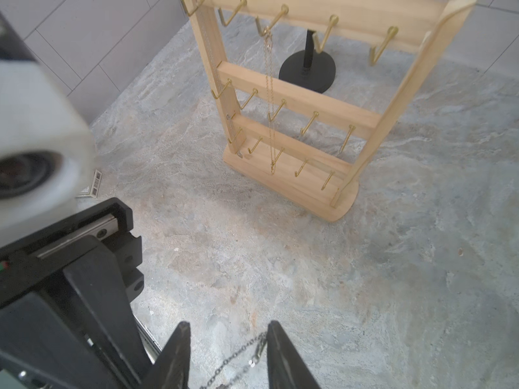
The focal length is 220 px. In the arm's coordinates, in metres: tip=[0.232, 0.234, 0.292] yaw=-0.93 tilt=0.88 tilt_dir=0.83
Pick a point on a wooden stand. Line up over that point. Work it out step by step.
Wooden stand: pixel (415, 26)
Where the gripper would land: (267, 312)
Error right in the image ≈ 0.117 m
Error up in the image ≈ 0.160 m
Image right, in the arm's axes = (cos(yaw), sin(yaw)) = (cos(-0.93), sin(-0.93)) = (0.598, -0.802)
Image up, in the arm's axes = (-sin(yaw), cos(yaw)) = (0.802, 0.598)
Move = error right × image right + error up × image up = 0.117 × (0.598, -0.802) + 0.160 × (0.802, 0.598) = (0.198, 0.002) m
New position = tip + move = (0.232, 0.234) + (0.198, 0.002) = (0.430, 0.236) m
Distance to move = √(0.198² + 0.002²) = 0.198 m
Lined up before moving (within 0.02 m)? 0.198 ≥ 0.02, so no
